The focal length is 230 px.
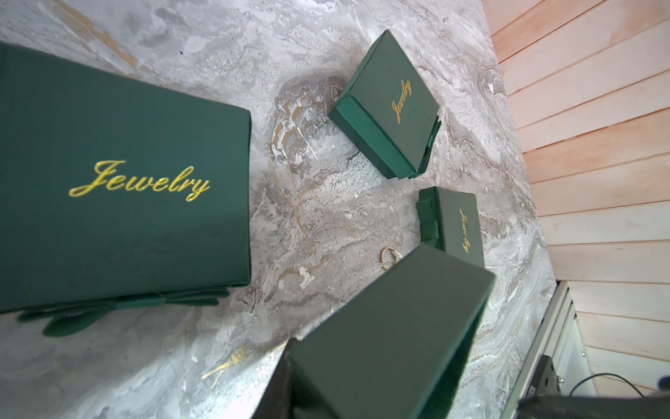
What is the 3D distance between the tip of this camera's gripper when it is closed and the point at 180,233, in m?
0.076

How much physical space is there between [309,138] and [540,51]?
1.775 feet

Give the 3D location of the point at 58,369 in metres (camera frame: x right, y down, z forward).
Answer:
(-0.114, 0.061, 0.098)

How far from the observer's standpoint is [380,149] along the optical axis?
0.194 m

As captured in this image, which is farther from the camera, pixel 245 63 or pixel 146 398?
pixel 245 63

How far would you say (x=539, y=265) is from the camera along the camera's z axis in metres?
0.431

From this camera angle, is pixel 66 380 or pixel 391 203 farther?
pixel 391 203

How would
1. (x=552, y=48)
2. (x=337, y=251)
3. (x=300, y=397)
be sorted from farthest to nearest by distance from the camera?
1. (x=552, y=48)
2. (x=337, y=251)
3. (x=300, y=397)

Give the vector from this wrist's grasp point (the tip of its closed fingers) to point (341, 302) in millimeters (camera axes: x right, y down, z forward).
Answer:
(10, 13, 86)

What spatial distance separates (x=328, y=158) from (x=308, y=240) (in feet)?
0.213

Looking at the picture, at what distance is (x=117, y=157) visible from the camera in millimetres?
90

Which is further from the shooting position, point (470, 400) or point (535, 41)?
point (535, 41)

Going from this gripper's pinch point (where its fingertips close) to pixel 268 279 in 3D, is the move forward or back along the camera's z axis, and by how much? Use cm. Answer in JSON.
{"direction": "forward", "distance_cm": 5.7}

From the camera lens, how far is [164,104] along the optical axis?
10.2 cm

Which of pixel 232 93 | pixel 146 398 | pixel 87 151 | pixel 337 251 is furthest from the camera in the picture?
pixel 337 251

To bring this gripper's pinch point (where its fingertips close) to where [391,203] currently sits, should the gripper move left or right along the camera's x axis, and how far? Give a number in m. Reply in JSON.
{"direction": "right", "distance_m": 0.061}

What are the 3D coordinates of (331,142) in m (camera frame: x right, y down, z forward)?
(0.002, -0.056, 0.195)

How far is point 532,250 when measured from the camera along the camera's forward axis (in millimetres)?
421

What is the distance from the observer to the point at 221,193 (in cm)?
11.0

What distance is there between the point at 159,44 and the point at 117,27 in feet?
0.061

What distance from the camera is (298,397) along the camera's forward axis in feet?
0.205

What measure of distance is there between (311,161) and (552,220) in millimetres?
586

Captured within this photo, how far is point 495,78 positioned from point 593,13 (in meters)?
0.157

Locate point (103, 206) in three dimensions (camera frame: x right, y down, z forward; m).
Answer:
(-0.083, -0.003, 0.086)

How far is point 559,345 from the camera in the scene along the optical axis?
0.427m

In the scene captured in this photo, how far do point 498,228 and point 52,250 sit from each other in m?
0.445

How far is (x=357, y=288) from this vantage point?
19.1cm
